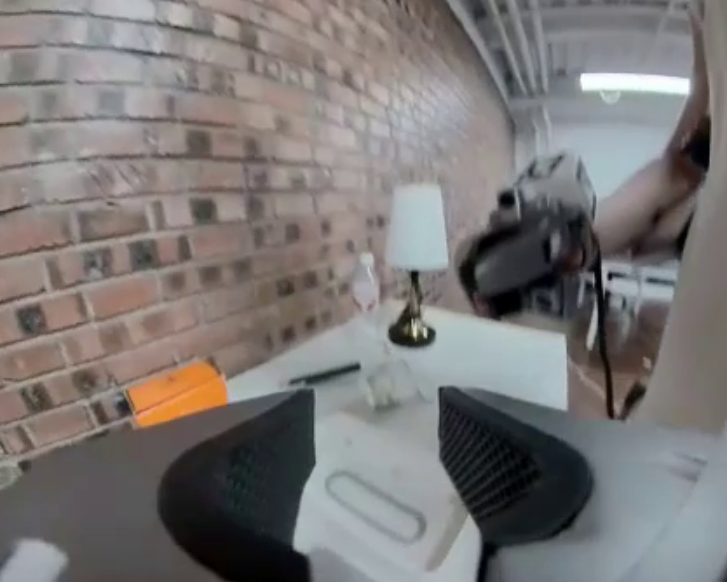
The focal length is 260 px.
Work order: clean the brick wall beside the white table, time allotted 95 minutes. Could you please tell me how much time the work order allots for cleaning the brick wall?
95 minutes
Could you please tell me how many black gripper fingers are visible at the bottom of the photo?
Two
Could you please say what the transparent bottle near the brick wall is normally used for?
Holding a drink
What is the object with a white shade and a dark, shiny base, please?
It is a table lamp.
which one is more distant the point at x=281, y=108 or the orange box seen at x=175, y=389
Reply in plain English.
Of the point at x=281, y=108 and the orange box seen at x=175, y=389, the camera is farther from the point at x=281, y=108.
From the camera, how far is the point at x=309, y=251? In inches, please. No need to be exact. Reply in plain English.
Relative to the camera, the point at x=309, y=251 sits at a depth of 25 inches.
